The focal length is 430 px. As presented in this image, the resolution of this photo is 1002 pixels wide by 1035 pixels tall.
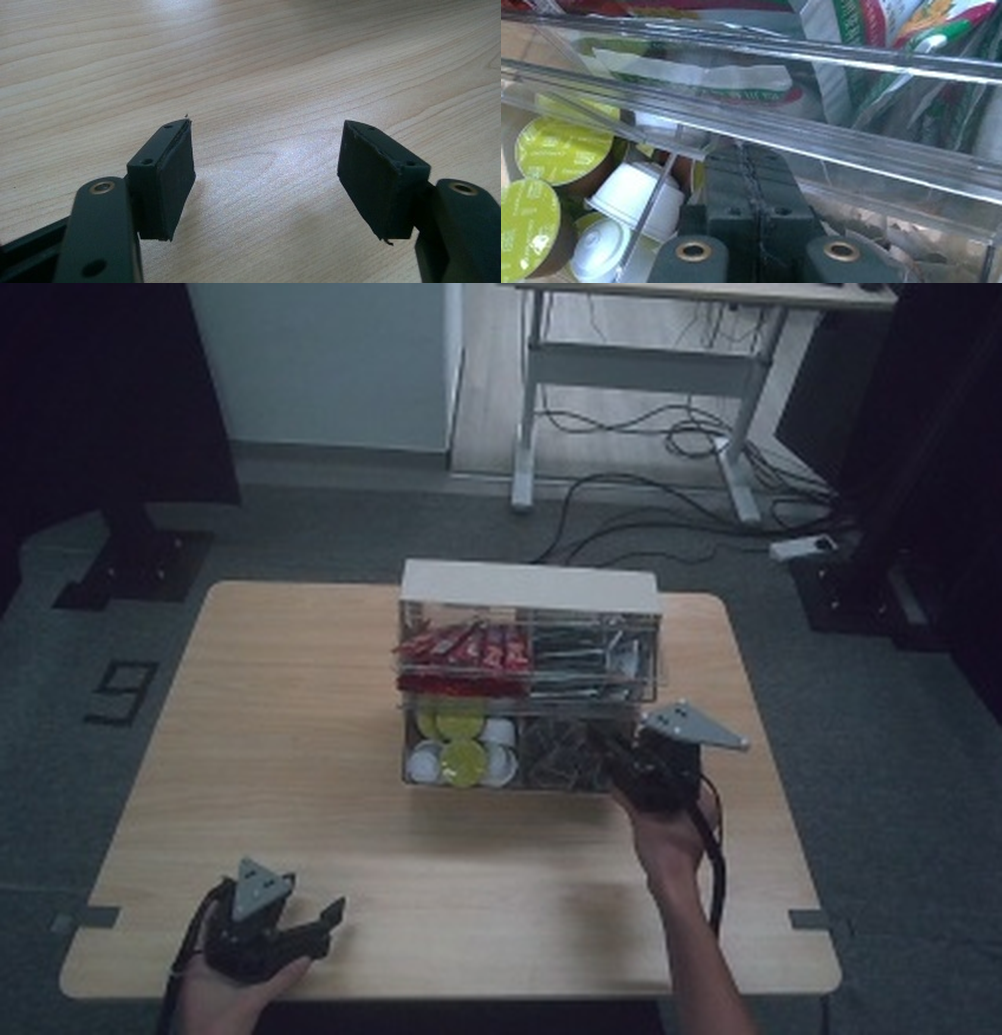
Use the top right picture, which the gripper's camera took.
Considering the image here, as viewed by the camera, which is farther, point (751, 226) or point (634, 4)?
point (634, 4)

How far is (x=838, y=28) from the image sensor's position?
104 millimetres

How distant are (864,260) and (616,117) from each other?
13.9 centimetres

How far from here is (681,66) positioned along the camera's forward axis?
107 millimetres

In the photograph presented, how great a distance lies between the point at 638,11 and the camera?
132 mm

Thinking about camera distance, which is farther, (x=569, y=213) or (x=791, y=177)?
(x=569, y=213)

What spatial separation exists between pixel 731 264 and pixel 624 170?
148 mm

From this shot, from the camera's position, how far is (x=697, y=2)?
0.12 meters

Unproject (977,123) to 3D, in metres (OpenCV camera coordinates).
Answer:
(0.058, -0.004, 0.119)

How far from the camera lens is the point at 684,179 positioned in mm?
220

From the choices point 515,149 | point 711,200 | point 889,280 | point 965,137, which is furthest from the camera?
point 515,149

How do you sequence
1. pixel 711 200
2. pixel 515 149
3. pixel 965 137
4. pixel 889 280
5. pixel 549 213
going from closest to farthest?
1. pixel 889 280
2. pixel 711 200
3. pixel 965 137
4. pixel 549 213
5. pixel 515 149

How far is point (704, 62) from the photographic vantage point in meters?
0.10

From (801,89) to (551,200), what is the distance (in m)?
0.15

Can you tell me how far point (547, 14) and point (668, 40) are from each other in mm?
40

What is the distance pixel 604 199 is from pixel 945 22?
0.553 ft

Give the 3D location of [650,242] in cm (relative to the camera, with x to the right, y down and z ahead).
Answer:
(-5.0, 5.0, 20.7)

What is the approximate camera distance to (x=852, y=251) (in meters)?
0.07

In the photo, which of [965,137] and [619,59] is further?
[965,137]

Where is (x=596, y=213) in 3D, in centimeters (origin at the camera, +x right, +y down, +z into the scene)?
(-8.2, 3.8, 21.9)

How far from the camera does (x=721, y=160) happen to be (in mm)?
113

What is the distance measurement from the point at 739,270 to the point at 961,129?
0.262 feet

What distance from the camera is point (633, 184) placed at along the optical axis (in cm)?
20.9
